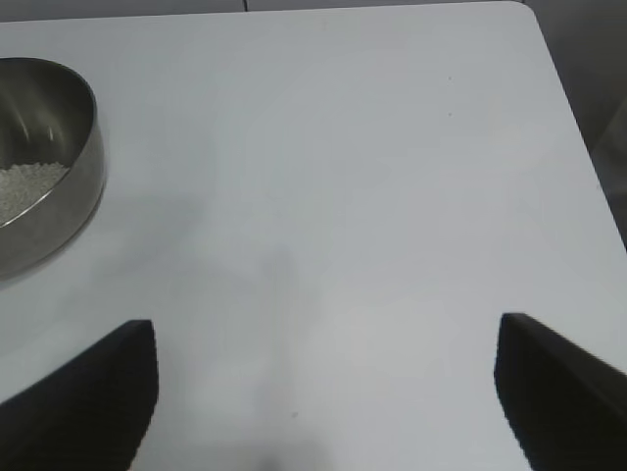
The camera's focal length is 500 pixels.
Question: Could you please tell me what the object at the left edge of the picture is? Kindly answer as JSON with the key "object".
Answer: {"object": "bowl"}

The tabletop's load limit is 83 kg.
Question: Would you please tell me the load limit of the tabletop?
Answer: 83 kg

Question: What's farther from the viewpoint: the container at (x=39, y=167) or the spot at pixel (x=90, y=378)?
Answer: The container at (x=39, y=167)

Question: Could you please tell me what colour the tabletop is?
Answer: White or pale grey

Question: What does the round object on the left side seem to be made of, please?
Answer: It seems to be made of metal.

